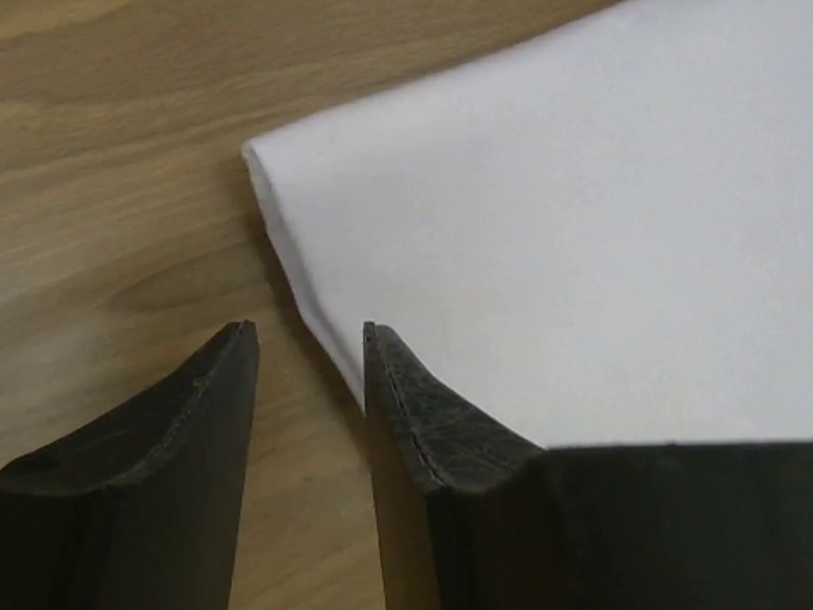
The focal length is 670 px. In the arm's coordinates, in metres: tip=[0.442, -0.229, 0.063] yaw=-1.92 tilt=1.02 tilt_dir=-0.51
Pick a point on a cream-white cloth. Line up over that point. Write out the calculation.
Cream-white cloth: at (609, 220)
Spot straight below the gripper: (274, 336)
Error right in the image ≈ 0.101 m
Error up in the image ≈ 0.035 m
Image right, in the arm's axes = (cos(yaw), sin(yaw)) = (cos(-1.92), sin(-1.92)) = (-0.342, -0.940)
Image up, in the arm's axes = (-sin(yaw), cos(yaw)) = (0.940, -0.342)
Move = error right × image right + error up × image up = 0.101 × (-0.342, -0.940) + 0.035 × (0.940, -0.342) = (-0.002, -0.107) m
Goal = tip + move = (0.442, -0.229) + (-0.002, -0.107) = (0.440, -0.336) m
Distance to move = √((-0.002)² + (-0.107)²) = 0.107 m
Lined up to begin with (within 0.02 m)? 0.107 ≥ 0.02, so no
